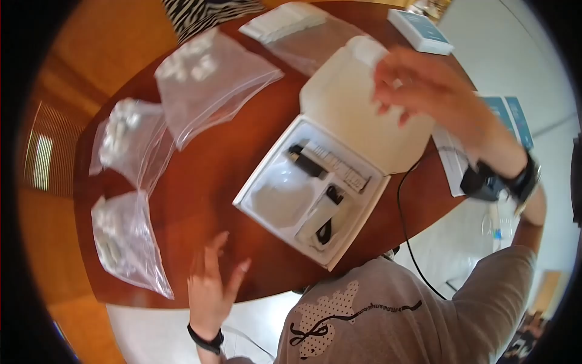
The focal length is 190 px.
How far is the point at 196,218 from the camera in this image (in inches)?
11.81

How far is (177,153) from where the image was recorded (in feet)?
1.04

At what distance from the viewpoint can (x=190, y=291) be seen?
7.32 inches

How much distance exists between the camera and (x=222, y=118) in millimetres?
308

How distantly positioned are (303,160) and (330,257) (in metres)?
0.16

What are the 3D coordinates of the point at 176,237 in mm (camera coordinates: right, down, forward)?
(-244, 108, 292)

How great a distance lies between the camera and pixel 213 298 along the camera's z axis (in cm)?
17.6

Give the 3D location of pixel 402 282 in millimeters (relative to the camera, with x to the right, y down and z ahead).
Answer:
(123, 124, 180)

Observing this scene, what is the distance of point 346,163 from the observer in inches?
12.31

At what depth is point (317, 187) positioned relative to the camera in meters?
0.27

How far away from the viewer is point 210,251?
8.11 inches

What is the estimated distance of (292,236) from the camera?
0.863ft

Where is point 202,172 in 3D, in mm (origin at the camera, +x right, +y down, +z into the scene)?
(-184, -16, 310)
